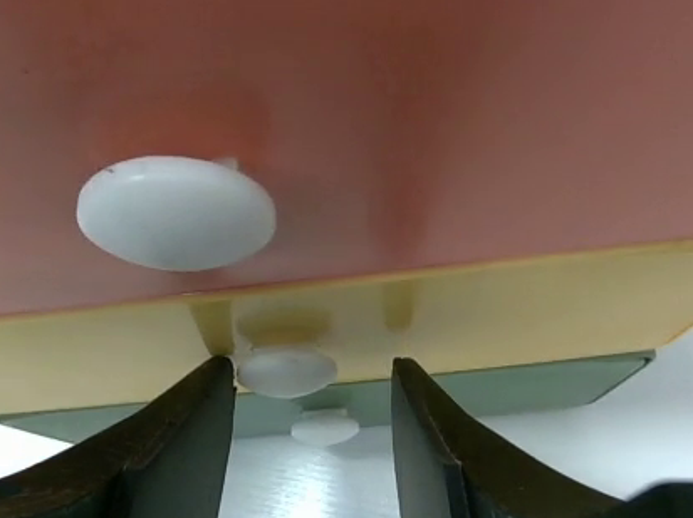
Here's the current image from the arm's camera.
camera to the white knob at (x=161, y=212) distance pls 0.077 m
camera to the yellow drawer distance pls 0.127 m
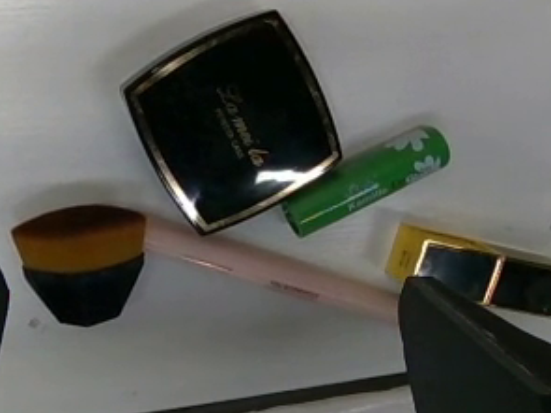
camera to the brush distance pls 0.254 m
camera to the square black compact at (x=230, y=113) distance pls 0.258 m
